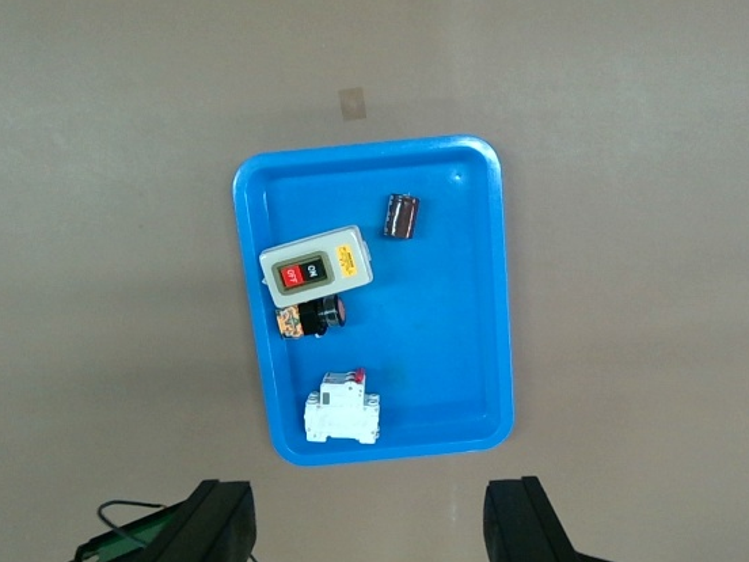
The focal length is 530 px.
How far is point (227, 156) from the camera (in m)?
0.53
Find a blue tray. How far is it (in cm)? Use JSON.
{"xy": [428, 330], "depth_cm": 57.4}
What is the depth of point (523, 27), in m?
0.51
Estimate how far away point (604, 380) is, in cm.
59.1
